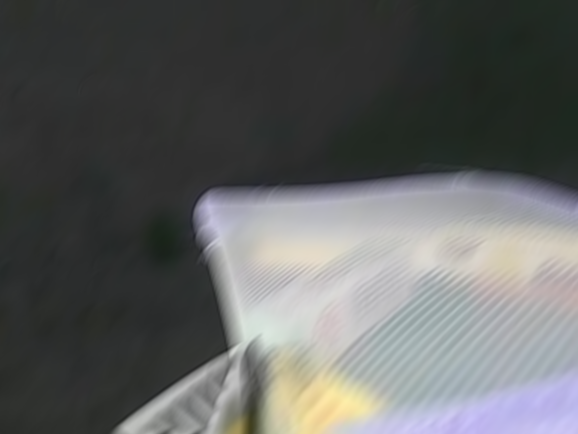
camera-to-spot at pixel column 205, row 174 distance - 33.6 cm.
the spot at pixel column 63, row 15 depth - 36.0 cm.
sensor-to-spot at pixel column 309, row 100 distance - 34.2 cm.
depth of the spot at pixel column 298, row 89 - 34.4 cm.
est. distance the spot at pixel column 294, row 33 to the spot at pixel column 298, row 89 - 3.0 cm.
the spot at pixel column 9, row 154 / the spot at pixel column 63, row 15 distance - 7.6 cm.
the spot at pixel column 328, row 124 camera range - 33.9 cm.
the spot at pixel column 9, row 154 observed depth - 34.3 cm.
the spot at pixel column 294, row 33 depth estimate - 35.1 cm.
